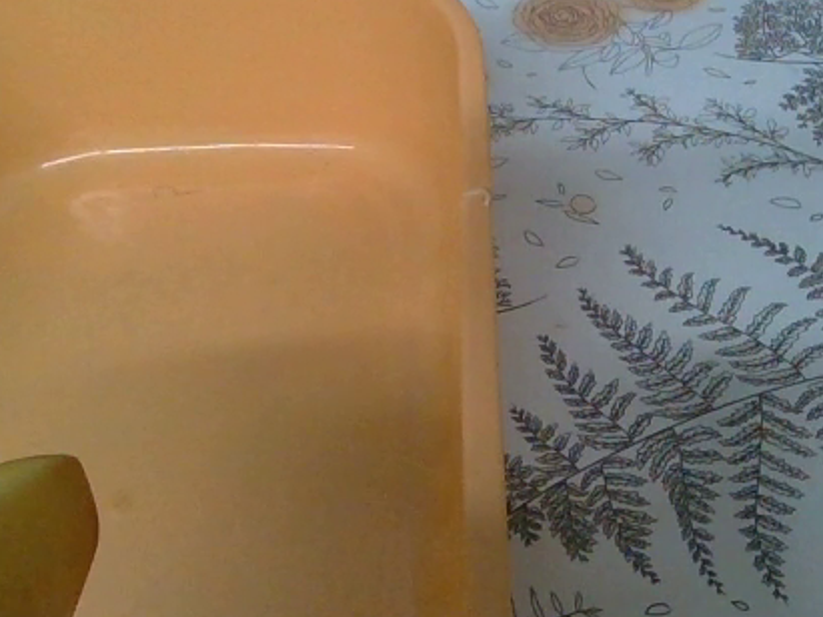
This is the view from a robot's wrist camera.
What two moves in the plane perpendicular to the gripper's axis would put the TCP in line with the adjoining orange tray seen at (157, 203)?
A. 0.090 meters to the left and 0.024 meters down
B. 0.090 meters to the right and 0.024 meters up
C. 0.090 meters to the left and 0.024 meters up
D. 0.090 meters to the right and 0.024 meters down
A
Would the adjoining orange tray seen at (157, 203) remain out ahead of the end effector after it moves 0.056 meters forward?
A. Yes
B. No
A
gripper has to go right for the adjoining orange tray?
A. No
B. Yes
A
